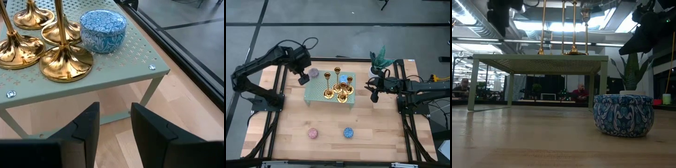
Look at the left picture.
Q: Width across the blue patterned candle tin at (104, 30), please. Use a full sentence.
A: To fit around the blue patterned candle tin at (104, 30), the fingers should spread 5.9 centimetres.
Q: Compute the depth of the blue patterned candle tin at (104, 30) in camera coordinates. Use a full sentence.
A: The distance between the lens and the blue patterned candle tin at (104, 30) is 18.3 centimetres.
